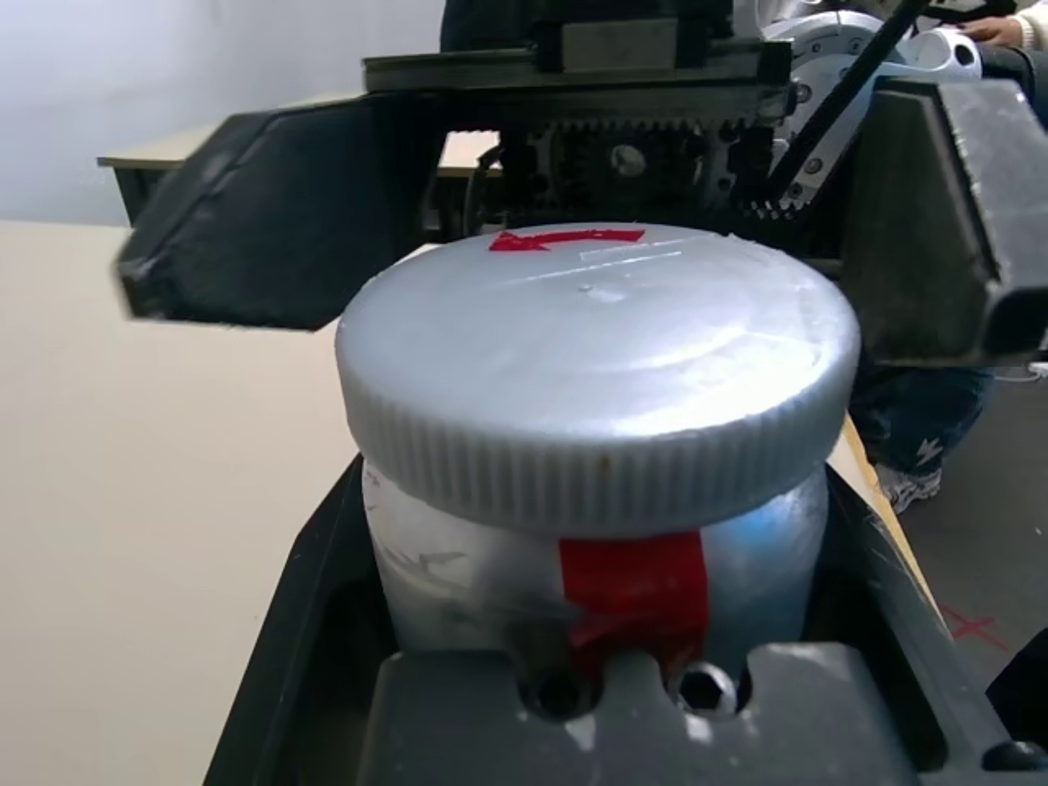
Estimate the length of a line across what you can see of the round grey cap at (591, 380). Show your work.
Physical size ≈ 5.4 cm
Edges: (343, 380), (852, 380)
Apparent size = 852 - 343 = 509 px
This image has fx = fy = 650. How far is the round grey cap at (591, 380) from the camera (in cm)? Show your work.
Distance = focal length · physical size / apparent size = 650 · 5.4 / 509 = 6.9 cm
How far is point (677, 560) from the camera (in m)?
0.067
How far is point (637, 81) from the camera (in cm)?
12.4
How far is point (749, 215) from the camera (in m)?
0.140
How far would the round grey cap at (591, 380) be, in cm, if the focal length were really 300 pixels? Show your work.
Distance = focal length · physical size / apparent size = 300 · 5.4 / 509 = 3.2 cm
